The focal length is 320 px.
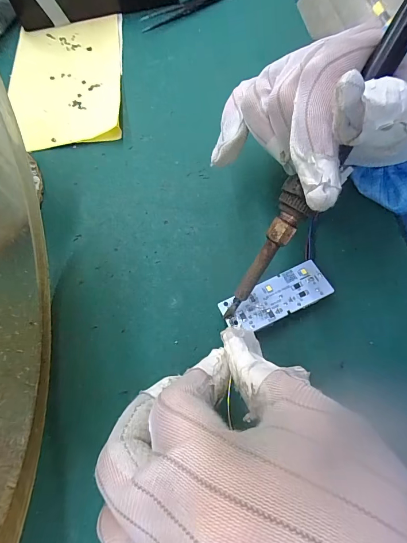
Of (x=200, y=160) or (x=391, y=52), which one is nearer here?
(x=391, y=52)

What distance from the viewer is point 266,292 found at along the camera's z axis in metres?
0.194

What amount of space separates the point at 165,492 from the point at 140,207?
175mm

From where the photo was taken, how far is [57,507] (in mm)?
170

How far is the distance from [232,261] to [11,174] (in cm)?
13.7

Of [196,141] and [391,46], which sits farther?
[196,141]

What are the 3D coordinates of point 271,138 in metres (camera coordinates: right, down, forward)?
(0.037, -0.074, 0.171)

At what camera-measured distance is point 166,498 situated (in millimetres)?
100

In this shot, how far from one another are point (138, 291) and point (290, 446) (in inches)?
5.24

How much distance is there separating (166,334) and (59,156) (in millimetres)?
170

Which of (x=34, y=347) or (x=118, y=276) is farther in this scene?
(x=118, y=276)

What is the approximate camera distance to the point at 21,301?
0.595 feet

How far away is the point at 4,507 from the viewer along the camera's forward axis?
12.8cm

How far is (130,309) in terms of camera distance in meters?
0.205

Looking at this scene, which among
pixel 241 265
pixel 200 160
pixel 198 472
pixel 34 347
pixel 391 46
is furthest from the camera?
pixel 200 160

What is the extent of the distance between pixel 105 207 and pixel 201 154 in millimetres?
83

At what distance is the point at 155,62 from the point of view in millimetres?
285

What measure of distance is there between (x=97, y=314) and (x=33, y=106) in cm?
20.3

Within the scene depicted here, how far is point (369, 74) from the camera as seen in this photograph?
0.139 metres

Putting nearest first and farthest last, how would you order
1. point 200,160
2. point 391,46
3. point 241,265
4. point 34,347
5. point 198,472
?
point 198,472 → point 391,46 → point 34,347 → point 241,265 → point 200,160

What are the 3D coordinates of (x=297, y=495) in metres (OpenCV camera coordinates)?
(0.025, 0.059, 0.092)

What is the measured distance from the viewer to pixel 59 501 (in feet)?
0.560

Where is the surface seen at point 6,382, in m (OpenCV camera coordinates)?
(-0.098, 0.054, 0.163)
